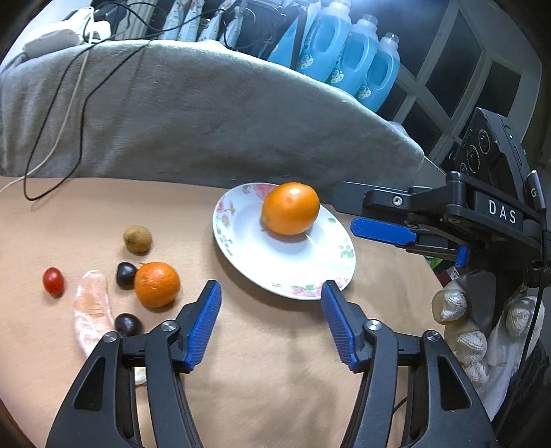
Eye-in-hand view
Q: Looking at this photo, would you say point x=233, y=221 is nearer to the camera than point x=257, y=294?
1: Yes 2: No
A: 2
Q: Of point x=338, y=116 and point x=387, y=103, is the latter farther from the camera?
1: Yes 2: No
A: 1
Q: distance from camera to point x=180, y=148?
1: 9.5 inches 2: 5.7 inches 3: 16.1 inches
A: 1
Q: Quick one: depth of point x=247, y=170?
1: 11.8 inches 2: 17.1 inches
A: 1
Q: If I'm looking through this camera, how far away is point x=359, y=121?
1: 23.6 inches 2: 10.9 inches
A: 2
Q: Can you measure point x=247, y=170 to point x=387, y=103?
1: 5.6 inches 2: 24.5 inches 3: 51.4 inches 4: 11.7 inches
A: 3
Q: Length of the straight line joining point x=257, y=294 and point x=338, y=116?
1: 4.8 inches 2: 10.1 inches
A: 2
